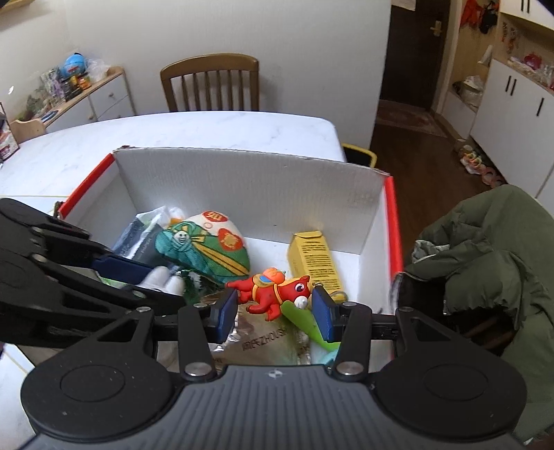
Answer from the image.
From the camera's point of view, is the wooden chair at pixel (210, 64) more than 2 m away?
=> No.
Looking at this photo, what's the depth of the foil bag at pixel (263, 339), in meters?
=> It's 0.177 m away.
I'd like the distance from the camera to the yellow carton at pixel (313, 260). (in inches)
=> 8.9 in from the camera.
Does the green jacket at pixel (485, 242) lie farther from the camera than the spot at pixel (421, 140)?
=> No.
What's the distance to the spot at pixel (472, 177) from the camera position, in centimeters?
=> The depth is 161.1 cm.
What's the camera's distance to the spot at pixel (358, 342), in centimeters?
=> The spot at pixel (358, 342) sits about 6.9 cm away.
